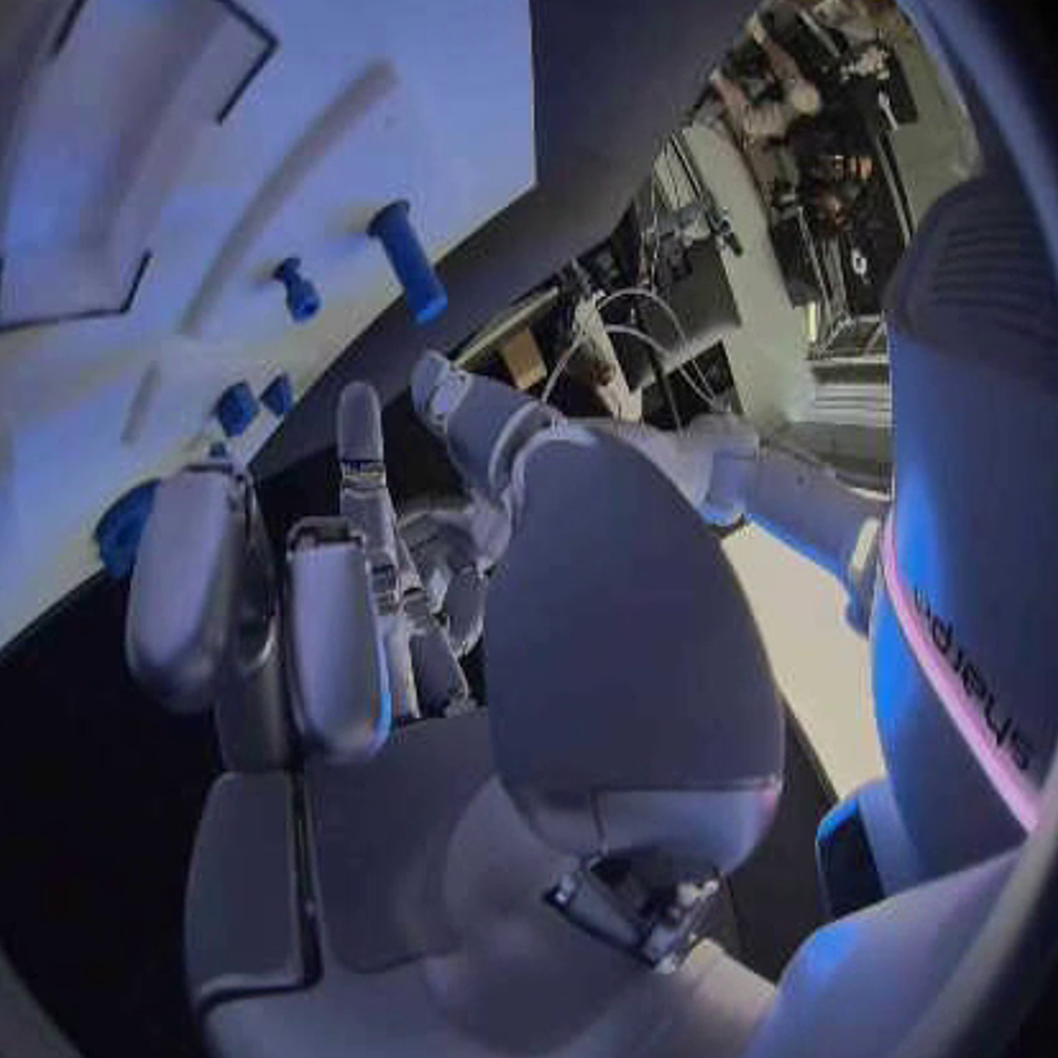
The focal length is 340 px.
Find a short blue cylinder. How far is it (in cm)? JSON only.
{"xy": [392, 226], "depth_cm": 12.7}
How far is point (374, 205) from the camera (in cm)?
12.2
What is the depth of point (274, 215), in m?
0.09
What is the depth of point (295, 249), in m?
0.11
